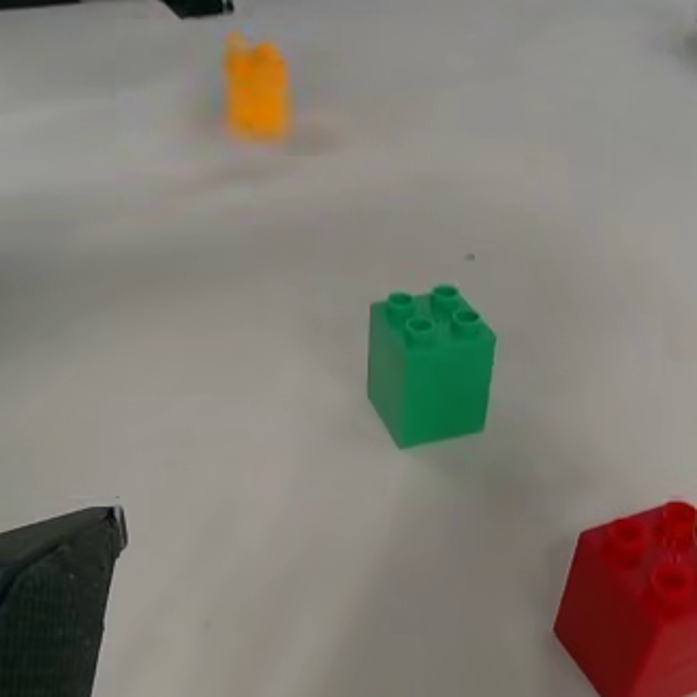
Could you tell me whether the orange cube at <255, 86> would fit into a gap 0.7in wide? no
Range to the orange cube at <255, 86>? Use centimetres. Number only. 46.4
